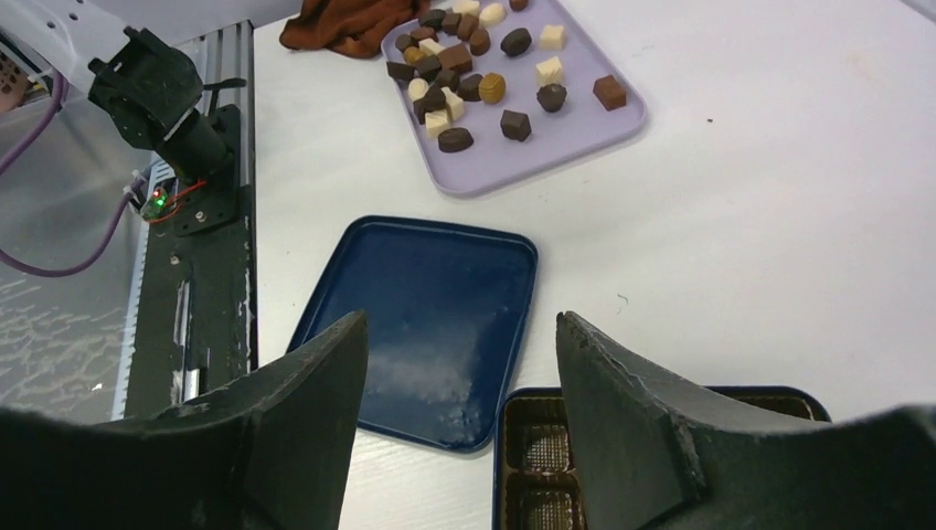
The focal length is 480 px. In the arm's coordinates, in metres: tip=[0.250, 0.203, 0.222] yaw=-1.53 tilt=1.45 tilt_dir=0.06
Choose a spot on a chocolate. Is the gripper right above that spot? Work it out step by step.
Chocolate: pixel (609, 93)
Spot straight below the gripper: (510, 437)
Offset right in the image: about 0.113 m
Offset up in the image: about 0.330 m
Image right, in the arm's axes = (cos(yaw), sin(yaw)) = (cos(-1.53), sin(-1.53)) = (0.041, -0.999)
Image up, in the arm's axes = (-sin(yaw), cos(yaw)) = (0.999, 0.041)
Move = offset right * image right + offset up * image up = 0.113 * (0.041, -0.999) + 0.330 * (0.999, 0.041) = (0.334, -0.099) m
New position = tip + move = (0.250, 0.203) + (0.334, -0.099) = (0.584, 0.104) m
Distance to move = sqrt(0.334^2 + (-0.099)^2) = 0.348 m
Lined up (within 0.02 m)? 0.348 >= 0.02, so no
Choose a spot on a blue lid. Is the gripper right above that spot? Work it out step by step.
Blue lid: pixel (437, 276)
Spot straight below the gripper: (510, 437)
Offset right in the image: about -0.061 m
Offset up in the image: about 0.149 m
Image right, in the arm's axes = (cos(yaw), sin(yaw)) = (cos(-1.53), sin(-1.53)) = (0.041, -0.999)
Image up, in the arm's axes = (-sin(yaw), cos(yaw)) = (0.999, 0.041)
Move = offset right * image right + offset up * image up = -0.061 * (0.041, -0.999) + 0.149 * (0.999, 0.041) = (0.146, 0.067) m
New position = tip + move = (0.250, 0.203) + (0.146, 0.067) = (0.396, 0.270) m
Distance to move = sqrt(0.146^2 + 0.067^2) = 0.161 m
Lined up (within 0.02 m)? 0.161 >= 0.02, so no
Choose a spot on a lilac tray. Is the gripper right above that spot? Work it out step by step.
Lilac tray: pixel (573, 131)
Spot straight below the gripper: (510, 437)
Offset right in the image: about 0.073 m
Offset up in the image: about 0.298 m
Image right, in the arm's axes = (cos(yaw), sin(yaw)) = (cos(-1.53), sin(-1.53)) = (0.041, -0.999)
Image up, in the arm's axes = (-sin(yaw), cos(yaw)) = (0.999, 0.041)
Move = offset right * image right + offset up * image up = 0.073 * (0.041, -0.999) + 0.298 * (0.999, 0.041) = (0.301, -0.061) m
New position = tip + move = (0.250, 0.203) + (0.301, -0.061) = (0.551, 0.142) m
Distance to move = sqrt(0.301^2 + (-0.061)^2) = 0.307 m
Lined up (within 0.02 m)? 0.307 >= 0.02, so no
